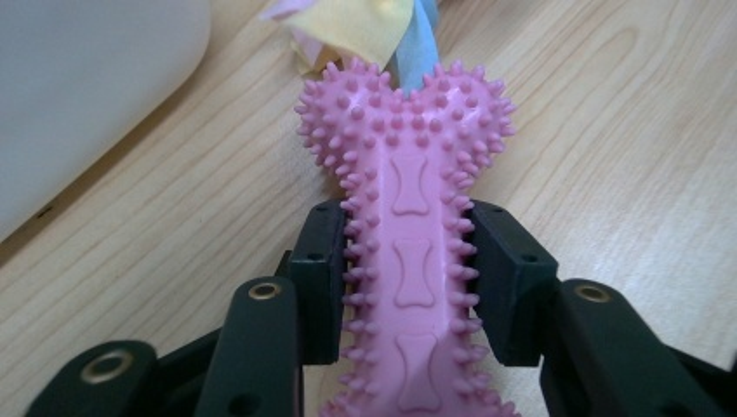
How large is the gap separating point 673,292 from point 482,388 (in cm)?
8.2

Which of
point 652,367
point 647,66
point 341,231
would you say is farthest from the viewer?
point 647,66

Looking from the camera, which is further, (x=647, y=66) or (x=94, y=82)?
(x=647, y=66)

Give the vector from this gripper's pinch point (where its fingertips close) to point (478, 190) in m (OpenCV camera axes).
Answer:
(0.026, -0.013, 0.009)

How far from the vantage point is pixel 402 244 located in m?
0.077

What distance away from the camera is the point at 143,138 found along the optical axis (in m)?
0.131

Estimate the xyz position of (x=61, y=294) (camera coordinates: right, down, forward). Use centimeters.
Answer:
(-9.5, 2.6, 11.5)

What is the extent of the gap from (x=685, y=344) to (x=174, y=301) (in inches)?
5.89

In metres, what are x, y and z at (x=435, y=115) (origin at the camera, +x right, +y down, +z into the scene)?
(0.015, -0.021, 0.086)

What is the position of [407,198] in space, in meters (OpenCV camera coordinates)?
(0.008, -0.002, 0.080)

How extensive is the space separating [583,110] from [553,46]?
0.093 ft

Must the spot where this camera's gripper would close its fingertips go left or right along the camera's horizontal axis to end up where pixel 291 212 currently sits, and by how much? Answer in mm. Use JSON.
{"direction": "left", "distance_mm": 35}

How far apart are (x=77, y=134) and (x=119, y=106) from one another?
14 mm

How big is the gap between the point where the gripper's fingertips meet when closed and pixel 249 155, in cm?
5.8

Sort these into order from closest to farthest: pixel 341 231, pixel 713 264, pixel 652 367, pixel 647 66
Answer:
pixel 652 367 → pixel 341 231 → pixel 713 264 → pixel 647 66

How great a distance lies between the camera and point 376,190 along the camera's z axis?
8.1cm

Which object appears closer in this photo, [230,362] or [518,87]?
[230,362]

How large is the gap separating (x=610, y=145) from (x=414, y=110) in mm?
82

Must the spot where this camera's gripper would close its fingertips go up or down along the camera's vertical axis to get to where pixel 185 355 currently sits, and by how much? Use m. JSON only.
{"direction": "down", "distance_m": 0.017}

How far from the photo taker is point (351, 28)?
0.320 feet

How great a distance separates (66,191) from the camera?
125 millimetres

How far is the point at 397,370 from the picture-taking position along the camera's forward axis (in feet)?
0.223

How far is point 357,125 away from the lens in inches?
3.38

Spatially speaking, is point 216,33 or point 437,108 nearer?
point 437,108

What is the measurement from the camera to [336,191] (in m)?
0.123

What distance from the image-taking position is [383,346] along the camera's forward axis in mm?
70

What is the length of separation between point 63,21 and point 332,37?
0.207 feet
